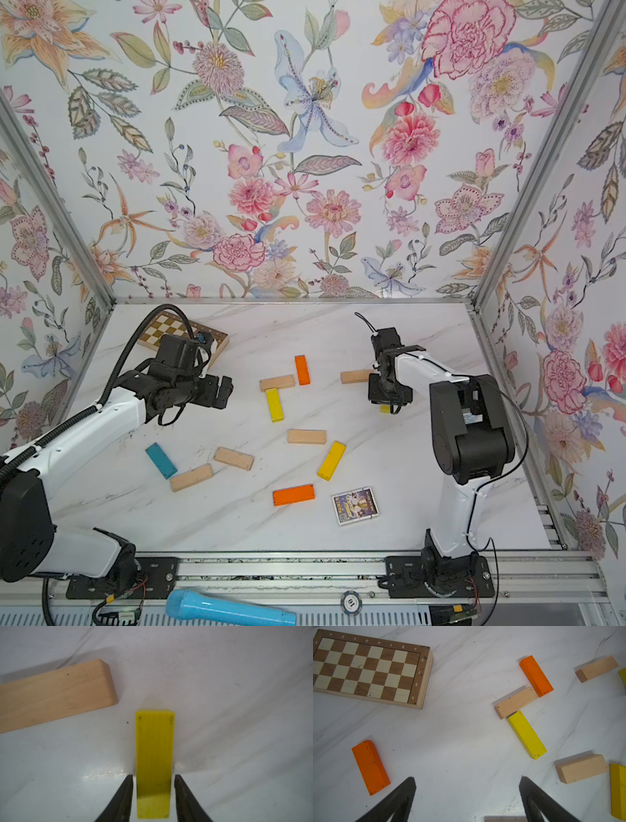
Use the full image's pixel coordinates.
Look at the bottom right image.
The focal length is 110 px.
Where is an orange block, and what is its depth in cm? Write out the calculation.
Location: (370, 766)
Endpoints: (360, 743), (380, 790)
Size in the image = sqrt((380 - 360)**2 + (790 - 743)**2) = 51 px
True size ~ 8.8 cm
Depth = focal length * true size / size in the image = 110 * 8.8 / 51 = 19.0 cm
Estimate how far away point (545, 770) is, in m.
0.216
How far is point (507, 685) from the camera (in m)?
0.249
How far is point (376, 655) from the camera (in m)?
0.221
